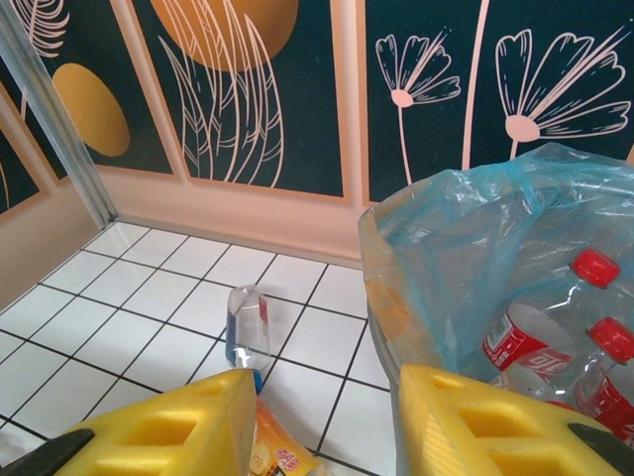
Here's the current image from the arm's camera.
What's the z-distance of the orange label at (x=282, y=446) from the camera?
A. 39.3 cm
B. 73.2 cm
A
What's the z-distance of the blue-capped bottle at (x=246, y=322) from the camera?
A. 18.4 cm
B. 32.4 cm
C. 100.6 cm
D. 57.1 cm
D
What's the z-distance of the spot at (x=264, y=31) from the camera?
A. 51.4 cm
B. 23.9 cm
A
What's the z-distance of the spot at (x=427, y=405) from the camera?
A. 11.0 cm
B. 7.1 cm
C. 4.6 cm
B
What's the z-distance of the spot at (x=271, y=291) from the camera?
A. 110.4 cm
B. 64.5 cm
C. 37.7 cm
B
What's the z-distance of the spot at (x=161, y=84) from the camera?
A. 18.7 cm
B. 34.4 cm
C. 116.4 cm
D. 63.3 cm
D
